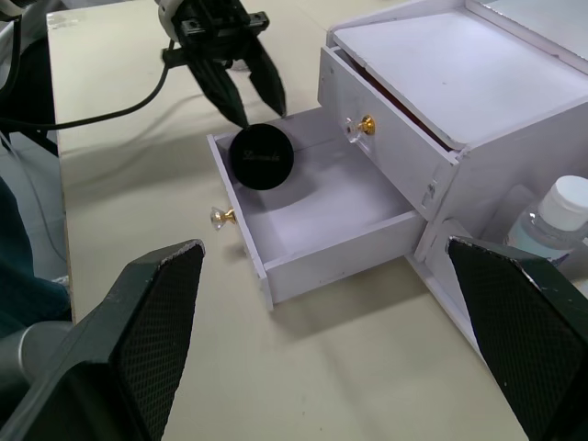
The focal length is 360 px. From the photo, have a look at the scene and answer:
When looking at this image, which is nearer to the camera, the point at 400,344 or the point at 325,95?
the point at 400,344

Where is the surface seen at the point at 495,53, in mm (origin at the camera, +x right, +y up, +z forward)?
(143, 117, 255)

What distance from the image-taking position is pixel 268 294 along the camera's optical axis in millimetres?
234

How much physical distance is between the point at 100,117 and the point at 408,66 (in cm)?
33.5

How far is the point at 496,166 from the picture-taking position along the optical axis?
21.1 centimetres

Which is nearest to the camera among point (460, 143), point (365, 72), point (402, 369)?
point (460, 143)

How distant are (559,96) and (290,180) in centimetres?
20.0

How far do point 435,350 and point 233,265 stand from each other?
157 millimetres

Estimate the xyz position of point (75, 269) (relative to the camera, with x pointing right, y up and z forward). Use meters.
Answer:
(-0.174, -0.042, 0.281)

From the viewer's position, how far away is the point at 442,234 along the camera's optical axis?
238 millimetres

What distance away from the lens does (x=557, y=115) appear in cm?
20.1

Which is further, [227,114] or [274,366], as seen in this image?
[227,114]

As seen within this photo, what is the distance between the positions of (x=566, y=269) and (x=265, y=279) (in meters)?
0.17

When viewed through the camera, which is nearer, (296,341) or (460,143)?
(460,143)

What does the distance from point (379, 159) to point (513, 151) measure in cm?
8.1

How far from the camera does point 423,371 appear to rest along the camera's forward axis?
0.759ft

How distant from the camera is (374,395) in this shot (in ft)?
0.73

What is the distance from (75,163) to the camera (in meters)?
0.36

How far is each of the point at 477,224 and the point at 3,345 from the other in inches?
17.12

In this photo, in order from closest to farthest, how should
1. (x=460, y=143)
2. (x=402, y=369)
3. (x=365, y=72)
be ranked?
(x=460, y=143), (x=402, y=369), (x=365, y=72)

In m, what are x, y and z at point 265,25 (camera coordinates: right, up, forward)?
(-0.025, 0.157, 0.294)

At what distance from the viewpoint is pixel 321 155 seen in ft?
1.12

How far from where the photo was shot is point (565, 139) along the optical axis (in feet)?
0.74
